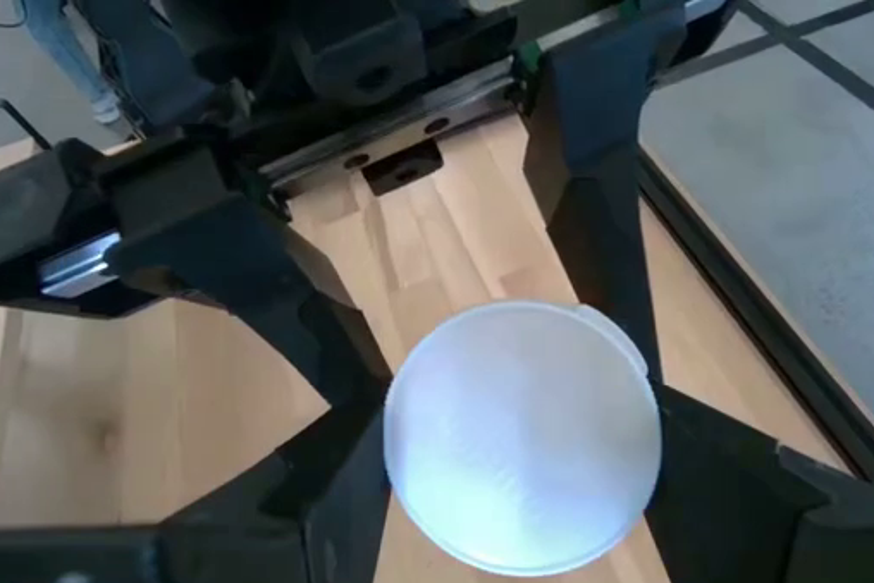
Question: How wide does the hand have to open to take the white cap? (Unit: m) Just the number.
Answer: 0.043

